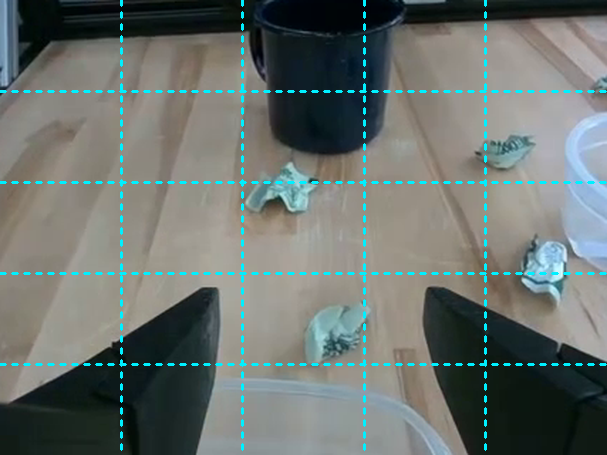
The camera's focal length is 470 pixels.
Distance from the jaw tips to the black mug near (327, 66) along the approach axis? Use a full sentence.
Ignoring sideways offset, the black mug near (327, 66) is ahead of the fingertips along the approach axis by 211 millimeters.
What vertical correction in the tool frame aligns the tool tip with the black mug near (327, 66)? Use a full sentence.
The vertical component of the black mug near (327, 66)'s offset from the gripper axis, in the wrist image, is 52 millimeters up.
